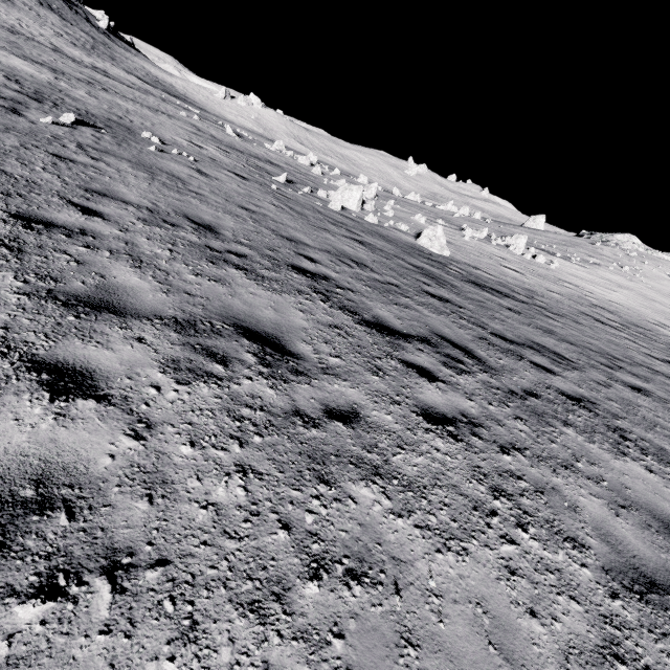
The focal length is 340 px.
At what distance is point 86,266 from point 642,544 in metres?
6.82

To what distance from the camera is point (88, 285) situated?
3.67m

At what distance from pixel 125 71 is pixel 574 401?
6413 centimetres

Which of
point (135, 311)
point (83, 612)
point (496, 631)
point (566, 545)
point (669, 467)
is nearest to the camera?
point (83, 612)

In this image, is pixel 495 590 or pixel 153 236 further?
pixel 153 236

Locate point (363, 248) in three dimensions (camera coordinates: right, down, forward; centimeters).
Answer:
(96, -288, 1117)

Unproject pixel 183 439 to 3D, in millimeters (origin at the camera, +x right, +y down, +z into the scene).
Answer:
(-1120, 771, 2480)

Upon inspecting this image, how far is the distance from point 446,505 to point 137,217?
646cm

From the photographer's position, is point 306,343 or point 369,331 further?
point 369,331

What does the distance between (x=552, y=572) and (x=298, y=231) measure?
8.99m

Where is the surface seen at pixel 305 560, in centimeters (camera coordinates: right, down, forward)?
(-18, 140, 207)

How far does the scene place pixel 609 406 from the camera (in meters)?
6.85

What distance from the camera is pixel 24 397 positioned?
230 centimetres

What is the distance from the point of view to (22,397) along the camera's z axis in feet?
7.52

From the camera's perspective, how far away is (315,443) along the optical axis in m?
2.94

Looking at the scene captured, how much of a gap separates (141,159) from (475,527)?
12.0m

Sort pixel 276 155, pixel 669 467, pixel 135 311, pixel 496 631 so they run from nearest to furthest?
pixel 496 631 → pixel 135 311 → pixel 669 467 → pixel 276 155

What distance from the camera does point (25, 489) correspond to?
185 centimetres

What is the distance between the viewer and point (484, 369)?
236 inches

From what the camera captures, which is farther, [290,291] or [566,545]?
[290,291]

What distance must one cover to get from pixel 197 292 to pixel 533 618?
15.0ft

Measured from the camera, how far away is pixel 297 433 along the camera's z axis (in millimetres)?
2957

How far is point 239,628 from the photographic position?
1.68 meters
